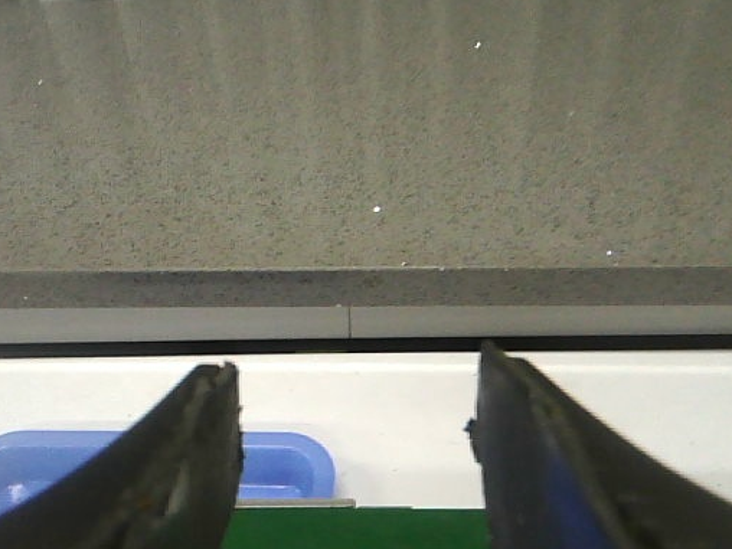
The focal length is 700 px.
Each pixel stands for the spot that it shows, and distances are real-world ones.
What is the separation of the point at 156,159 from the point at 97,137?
8.5 cm

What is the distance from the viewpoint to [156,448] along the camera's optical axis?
0.09 meters

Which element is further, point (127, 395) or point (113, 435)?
point (127, 395)

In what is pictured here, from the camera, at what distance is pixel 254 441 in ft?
1.65

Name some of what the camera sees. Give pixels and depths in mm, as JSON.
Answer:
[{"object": "blue tray", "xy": [281, 464], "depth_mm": 505}]

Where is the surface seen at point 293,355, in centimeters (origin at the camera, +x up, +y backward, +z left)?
(-6.9, -60.6, 6.2)

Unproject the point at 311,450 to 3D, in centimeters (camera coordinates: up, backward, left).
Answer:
(-12.2, -49.9, 3.8)

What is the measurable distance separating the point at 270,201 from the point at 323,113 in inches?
6.51

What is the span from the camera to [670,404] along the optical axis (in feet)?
1.81

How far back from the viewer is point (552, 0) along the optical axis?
962 millimetres

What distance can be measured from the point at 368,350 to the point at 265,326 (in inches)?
3.58

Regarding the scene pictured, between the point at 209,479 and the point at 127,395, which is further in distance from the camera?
the point at 127,395

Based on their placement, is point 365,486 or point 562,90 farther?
point 562,90

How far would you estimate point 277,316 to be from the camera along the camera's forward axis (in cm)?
58.1

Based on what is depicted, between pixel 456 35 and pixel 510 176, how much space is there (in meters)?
0.33

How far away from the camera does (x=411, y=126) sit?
2.330 feet

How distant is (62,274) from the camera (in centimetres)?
55.1

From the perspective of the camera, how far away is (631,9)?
36.63 inches
